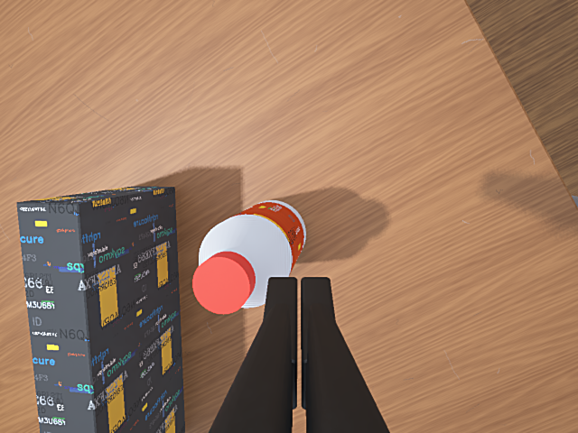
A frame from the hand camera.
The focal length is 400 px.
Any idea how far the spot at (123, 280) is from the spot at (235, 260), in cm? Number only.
11
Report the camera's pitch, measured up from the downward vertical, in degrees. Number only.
12
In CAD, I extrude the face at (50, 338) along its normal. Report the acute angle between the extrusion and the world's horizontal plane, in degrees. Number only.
90
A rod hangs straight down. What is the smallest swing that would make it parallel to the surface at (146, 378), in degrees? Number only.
0
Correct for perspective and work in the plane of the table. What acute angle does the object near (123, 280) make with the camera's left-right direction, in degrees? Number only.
90
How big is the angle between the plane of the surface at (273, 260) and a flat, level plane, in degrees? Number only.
61
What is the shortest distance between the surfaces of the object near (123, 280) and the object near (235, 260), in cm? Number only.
6
